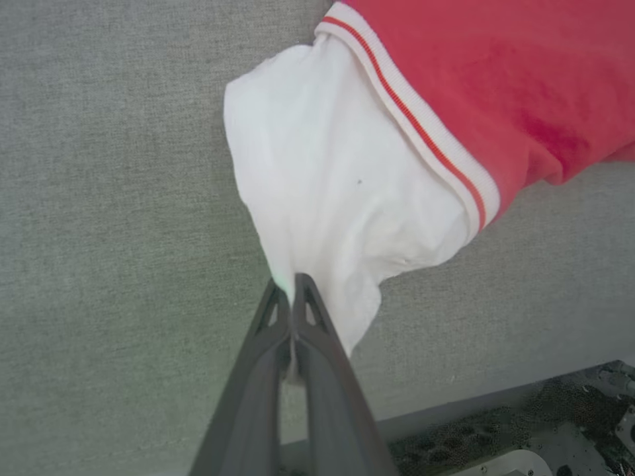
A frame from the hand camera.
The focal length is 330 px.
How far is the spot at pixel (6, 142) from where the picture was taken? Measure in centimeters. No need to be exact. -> around 13 cm
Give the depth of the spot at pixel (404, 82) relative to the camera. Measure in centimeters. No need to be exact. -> around 13 cm
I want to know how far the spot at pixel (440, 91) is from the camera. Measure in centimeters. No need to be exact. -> around 14 cm
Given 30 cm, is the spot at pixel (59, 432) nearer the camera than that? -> yes
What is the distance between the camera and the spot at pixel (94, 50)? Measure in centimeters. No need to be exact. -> around 14 cm
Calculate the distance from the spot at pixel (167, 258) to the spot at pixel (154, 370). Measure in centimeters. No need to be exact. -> around 5 cm
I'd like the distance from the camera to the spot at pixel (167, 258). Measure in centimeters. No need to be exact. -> around 14 cm
